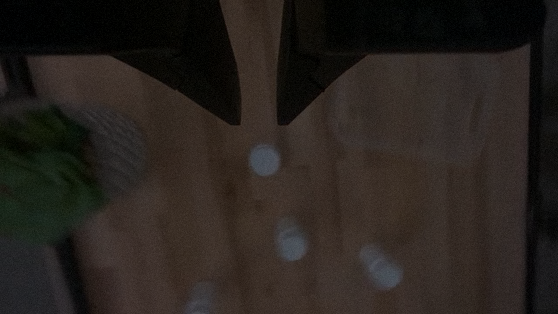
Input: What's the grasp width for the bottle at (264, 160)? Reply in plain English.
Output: Probably around 4.4cm.
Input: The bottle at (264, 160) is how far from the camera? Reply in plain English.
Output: About 40.0cm from the camera.
